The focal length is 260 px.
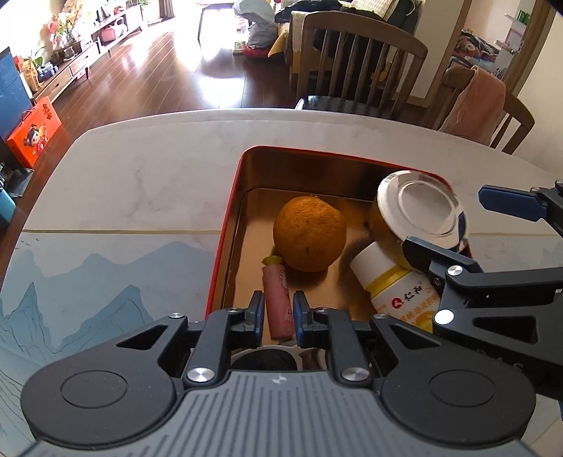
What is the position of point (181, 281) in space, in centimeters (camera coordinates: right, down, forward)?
(-7.9, 3.8, 20.0)

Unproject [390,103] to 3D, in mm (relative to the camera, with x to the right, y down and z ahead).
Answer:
(454, -531, 905)

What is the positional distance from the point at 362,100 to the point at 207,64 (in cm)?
165.5

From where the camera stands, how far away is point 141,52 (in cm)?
215.0

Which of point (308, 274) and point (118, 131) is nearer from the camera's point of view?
point (308, 274)

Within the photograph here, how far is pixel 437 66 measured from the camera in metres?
1.389

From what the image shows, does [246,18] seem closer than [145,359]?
No

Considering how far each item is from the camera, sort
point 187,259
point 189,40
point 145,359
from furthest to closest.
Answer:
point 189,40 > point 187,259 > point 145,359

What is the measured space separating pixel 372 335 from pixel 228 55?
2.614 meters

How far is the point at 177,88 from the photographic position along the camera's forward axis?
5.478ft

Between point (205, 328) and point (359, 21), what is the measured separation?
0.982 metres

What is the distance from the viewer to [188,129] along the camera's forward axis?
0.953 ft

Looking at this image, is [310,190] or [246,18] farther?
[246,18]

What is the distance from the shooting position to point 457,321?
7.2cm

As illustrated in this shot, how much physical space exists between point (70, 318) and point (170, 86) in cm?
205.0

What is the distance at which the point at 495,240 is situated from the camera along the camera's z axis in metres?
0.242

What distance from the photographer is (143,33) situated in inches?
98.99

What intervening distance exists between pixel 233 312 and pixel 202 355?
0.033 m

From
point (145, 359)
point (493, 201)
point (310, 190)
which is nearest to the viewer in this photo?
point (145, 359)

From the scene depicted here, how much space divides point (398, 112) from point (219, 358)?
3.593 ft

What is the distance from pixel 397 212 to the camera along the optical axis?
6.27 inches

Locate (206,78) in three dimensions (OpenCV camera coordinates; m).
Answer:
(-0.564, -1.208, 1.741)

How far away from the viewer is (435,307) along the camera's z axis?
5.77 inches
